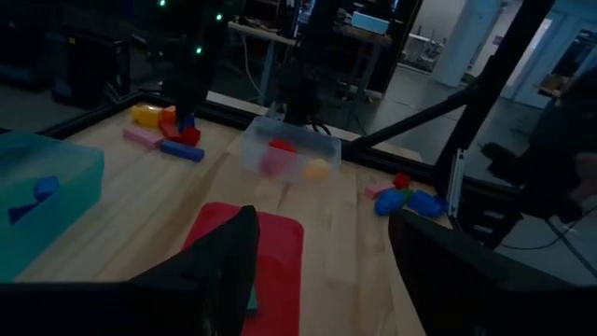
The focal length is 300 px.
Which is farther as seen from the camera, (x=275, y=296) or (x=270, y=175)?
(x=270, y=175)

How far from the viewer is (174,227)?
412 mm

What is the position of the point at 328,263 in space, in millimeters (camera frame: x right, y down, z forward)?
(40, 131, 427)

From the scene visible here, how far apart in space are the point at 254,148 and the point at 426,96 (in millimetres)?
4887

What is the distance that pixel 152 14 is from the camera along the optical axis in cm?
42.3

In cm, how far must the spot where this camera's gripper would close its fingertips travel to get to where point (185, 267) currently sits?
5.8

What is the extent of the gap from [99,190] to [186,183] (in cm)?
12.3

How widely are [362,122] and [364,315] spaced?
301.1 cm

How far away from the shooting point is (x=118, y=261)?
347mm

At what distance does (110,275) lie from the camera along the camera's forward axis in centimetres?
33.1

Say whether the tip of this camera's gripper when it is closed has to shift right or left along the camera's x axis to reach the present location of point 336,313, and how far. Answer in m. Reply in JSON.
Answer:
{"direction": "right", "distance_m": 0.033}

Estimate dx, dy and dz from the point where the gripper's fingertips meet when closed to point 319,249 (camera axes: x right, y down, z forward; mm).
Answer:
(18, 97, 336)

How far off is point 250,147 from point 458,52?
5.282 meters

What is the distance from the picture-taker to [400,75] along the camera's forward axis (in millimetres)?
5189

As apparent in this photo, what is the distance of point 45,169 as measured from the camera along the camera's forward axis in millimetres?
413

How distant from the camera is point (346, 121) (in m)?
3.273

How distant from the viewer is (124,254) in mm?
358

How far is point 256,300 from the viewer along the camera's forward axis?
337 millimetres

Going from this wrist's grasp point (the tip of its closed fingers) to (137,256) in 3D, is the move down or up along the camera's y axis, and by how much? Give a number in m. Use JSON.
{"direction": "down", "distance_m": 0.083}

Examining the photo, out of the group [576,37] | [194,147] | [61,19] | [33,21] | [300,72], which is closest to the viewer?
[194,147]

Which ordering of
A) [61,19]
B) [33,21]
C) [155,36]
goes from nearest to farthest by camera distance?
[155,36] < [33,21] < [61,19]

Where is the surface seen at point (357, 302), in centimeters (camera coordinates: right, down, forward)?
(7.2, 16.7, 38.1)

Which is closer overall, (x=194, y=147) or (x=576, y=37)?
(x=194, y=147)

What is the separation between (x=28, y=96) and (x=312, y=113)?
2.619 metres

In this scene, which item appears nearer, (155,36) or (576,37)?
(155,36)

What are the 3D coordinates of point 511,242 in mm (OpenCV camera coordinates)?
(1491, 504, 2113)

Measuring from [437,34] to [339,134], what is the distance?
15.766 feet
